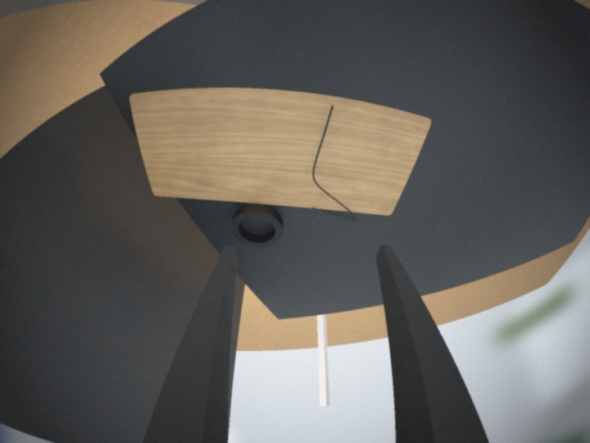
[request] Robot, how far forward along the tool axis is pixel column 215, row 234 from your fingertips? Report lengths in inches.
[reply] 10.5 inches
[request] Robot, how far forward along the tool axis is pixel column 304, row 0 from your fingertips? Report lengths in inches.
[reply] 11.0 inches
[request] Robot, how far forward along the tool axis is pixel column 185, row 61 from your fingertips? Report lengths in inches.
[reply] 11.1 inches
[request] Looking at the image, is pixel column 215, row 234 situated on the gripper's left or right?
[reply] Left
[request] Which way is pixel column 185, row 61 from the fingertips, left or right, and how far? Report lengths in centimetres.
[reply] Left: 16.0 centimetres
